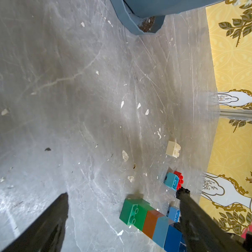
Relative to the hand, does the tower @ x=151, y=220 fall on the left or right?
Right.

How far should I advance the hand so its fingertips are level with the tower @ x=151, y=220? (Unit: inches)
3.0 inches ahead.

